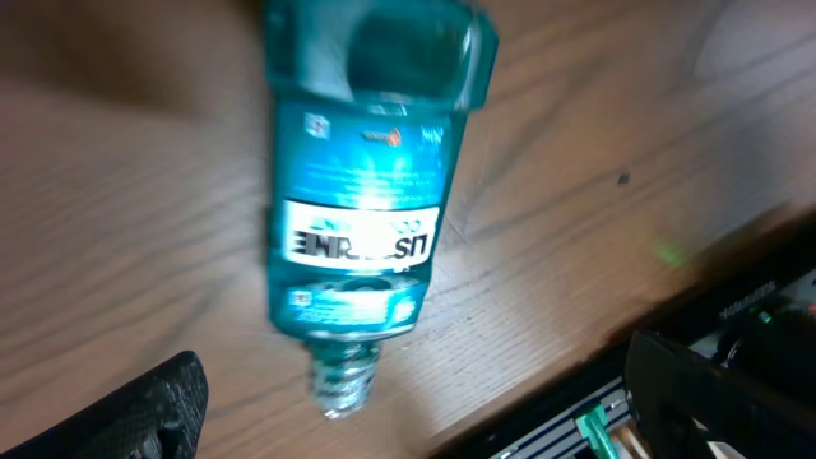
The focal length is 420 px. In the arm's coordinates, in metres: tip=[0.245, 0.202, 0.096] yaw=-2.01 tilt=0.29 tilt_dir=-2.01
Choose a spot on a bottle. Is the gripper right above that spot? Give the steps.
Bottle: pixel (364, 218)
Going straight down, the gripper lands at: (351, 245)
Offset right in the picture ≈ 0.005 m
Offset up in the picture ≈ 0.011 m
Picture right, in the arm's axes = (cos(yaw), sin(yaw)) = (cos(-2.01), sin(-2.01)) = (-0.425, -0.905)
Picture up, in the arm's axes = (-sin(yaw), cos(yaw)) = (0.905, -0.425)
Move = offset right · picture right + offset up · picture up = 0.005 · (-0.425, -0.905) + 0.011 · (0.905, -0.425) = (0.008, -0.009) m
New position = tip + move = (0.245, 0.202) + (0.008, -0.009) = (0.253, 0.193) m
Length of the move = √(0.008² + (-0.009)²) = 0.012 m
Lined up (within 0.02 m)? 0.012 < 0.02, so yes
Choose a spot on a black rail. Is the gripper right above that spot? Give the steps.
Black rail: pixel (714, 318)
Going straight down, the gripper lands at: (351, 245)
Offset right in the picture ≈ 0.255 m
Offset up in the picture ≈ -0.103 m
Picture right, in the arm's axes = (cos(yaw), sin(yaw)) = (cos(-2.01), sin(-2.01)) = (-0.425, -0.905)
Picture up, in the arm's axes = (-sin(yaw), cos(yaw)) = (0.905, -0.425)
Move = offset right · picture right + offset up · picture up = 0.255 · (-0.425, -0.905) + (-0.103) · (0.905, -0.425) = (-0.202, -0.187) m
New position = tip + move = (0.245, 0.202) + (-0.202, -0.187) = (0.043, 0.015) m
Length of the move = √((-0.202)² + (-0.187)²) = 0.275 m
Lined up (within 0.02 m)? 0.275 ≥ 0.02, so no
